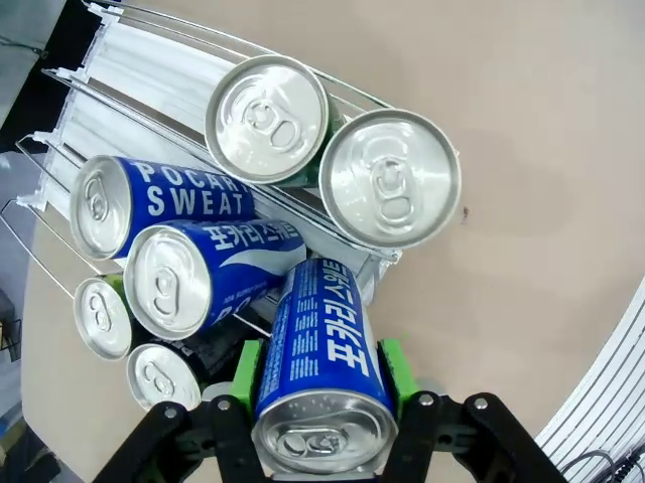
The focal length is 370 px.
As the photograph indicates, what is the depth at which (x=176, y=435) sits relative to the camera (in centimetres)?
9.1

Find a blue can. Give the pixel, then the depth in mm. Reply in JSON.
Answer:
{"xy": [320, 327], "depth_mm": 133}

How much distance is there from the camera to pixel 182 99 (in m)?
0.283

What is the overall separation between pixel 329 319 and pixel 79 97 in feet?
1.188

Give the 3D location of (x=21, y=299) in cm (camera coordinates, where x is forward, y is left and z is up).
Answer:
(150.8, 169.4, -31.1)

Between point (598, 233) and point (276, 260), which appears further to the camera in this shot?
point (598, 233)

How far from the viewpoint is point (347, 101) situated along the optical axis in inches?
10.32

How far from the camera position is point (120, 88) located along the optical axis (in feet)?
0.962

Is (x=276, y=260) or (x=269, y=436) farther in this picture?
(x=276, y=260)

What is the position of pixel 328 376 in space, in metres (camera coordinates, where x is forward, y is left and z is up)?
(0.105, -0.001, -0.040)

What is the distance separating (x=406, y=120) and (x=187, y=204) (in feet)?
0.414

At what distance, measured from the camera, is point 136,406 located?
349mm

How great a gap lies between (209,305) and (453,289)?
7.66 inches

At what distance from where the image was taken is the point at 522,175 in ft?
0.816

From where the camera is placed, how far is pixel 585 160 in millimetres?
237

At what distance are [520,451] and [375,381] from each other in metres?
0.052

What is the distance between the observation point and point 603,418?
1.256ft

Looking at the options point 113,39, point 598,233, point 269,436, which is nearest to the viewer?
point 269,436
